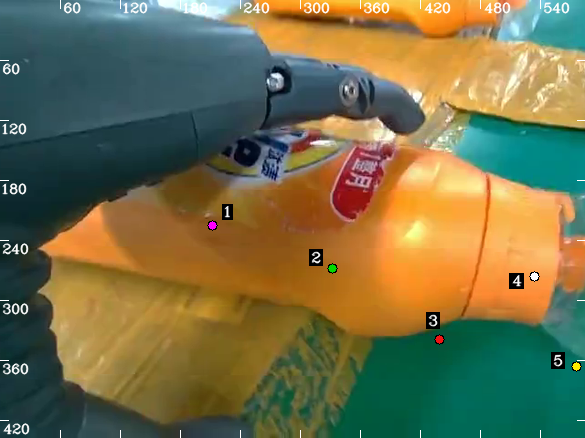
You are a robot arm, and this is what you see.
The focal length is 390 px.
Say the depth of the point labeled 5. 147 mm
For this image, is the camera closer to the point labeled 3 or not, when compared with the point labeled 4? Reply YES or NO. NO
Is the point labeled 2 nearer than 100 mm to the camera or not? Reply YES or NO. NO
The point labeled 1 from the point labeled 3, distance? 107 mm
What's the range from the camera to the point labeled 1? 150 mm
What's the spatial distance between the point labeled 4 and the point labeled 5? 58 mm
